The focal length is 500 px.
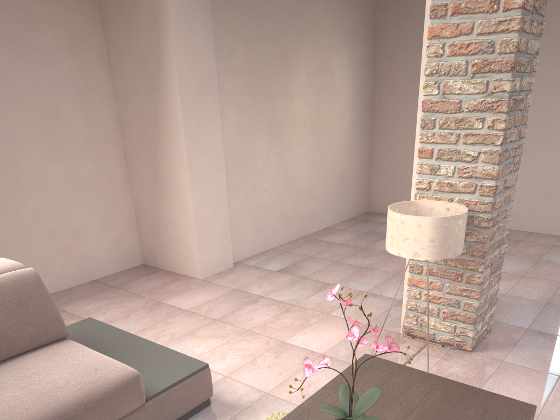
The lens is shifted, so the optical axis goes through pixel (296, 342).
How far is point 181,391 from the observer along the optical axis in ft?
7.31

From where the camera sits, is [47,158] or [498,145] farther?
[47,158]

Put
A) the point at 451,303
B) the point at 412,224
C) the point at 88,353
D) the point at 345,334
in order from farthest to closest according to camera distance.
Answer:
the point at 345,334, the point at 451,303, the point at 412,224, the point at 88,353

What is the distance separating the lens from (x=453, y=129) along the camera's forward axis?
8.05ft

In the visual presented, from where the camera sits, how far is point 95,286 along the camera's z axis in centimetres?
401

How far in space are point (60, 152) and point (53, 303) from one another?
199 cm

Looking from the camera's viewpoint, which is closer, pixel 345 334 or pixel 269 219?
pixel 345 334

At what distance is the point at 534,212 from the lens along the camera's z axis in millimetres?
5051

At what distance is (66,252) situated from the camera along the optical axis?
12.8 feet

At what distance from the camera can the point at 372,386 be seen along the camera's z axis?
1.91 meters

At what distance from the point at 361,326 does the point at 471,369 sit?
78cm

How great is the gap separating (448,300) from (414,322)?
0.27 m

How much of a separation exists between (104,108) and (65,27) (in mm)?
554

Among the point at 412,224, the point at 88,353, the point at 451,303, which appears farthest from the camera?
the point at 451,303

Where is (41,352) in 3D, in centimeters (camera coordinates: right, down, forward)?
(-110, 4, 214)

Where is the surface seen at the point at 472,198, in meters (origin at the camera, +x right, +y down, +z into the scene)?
(0.90, -0.74, 2.53)

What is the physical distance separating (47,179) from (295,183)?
87.8 inches

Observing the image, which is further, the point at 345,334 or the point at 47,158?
the point at 47,158

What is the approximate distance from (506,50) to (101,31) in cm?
298

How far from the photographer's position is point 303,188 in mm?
4999

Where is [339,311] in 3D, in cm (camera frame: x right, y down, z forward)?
(30, -21, 342)

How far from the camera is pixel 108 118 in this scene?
3.89 m

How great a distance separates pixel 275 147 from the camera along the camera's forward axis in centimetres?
451
